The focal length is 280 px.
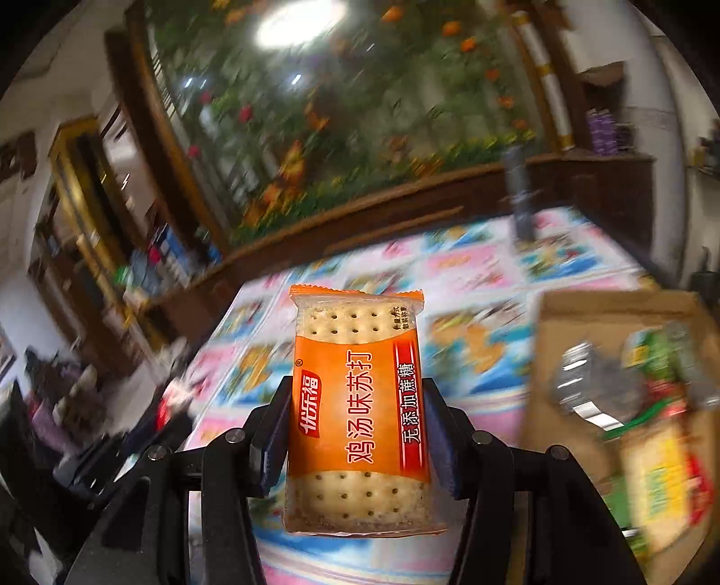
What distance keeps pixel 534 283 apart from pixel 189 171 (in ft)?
5.164

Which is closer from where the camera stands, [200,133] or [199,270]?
[200,133]

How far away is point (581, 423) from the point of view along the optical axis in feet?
0.462

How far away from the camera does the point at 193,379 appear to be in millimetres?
422

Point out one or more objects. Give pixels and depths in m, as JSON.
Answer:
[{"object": "orange soda cracker pack", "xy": [358, 419], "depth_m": 0.099}, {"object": "cardboard box", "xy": [581, 324], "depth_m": 0.207}]

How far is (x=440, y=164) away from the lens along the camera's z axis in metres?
1.052

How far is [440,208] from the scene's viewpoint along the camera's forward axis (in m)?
1.113

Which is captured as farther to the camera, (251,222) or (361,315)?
(251,222)

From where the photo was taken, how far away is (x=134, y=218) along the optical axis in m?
1.564

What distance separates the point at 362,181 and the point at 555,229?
0.978 m

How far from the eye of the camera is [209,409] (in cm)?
33.6

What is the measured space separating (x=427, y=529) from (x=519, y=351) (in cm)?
20.6

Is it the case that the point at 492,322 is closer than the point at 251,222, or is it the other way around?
the point at 492,322

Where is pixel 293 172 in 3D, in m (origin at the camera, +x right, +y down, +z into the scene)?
(-0.287, -0.640, 1.145)

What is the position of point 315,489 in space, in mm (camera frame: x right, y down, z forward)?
(-14, 64, 83)

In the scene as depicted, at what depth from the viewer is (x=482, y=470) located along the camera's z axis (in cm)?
6.1

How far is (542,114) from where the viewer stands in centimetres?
79.4

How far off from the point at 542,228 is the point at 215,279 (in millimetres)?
1497
